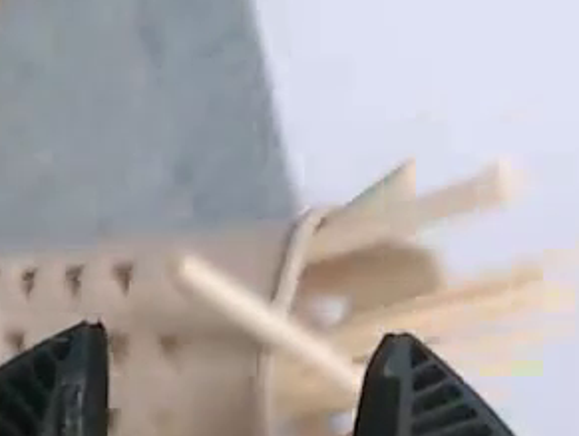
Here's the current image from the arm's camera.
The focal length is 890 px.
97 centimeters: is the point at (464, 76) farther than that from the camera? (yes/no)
No
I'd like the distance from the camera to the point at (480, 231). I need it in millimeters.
Looks like 448 millimeters.
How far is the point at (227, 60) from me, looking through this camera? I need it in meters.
Roughly 0.453 meters from the viewpoint.
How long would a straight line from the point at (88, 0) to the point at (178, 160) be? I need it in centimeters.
They're about 8.5 centimeters apart.
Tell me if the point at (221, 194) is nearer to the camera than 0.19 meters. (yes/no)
No
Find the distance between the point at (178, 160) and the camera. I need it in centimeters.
Estimated at 41.1 centimeters.
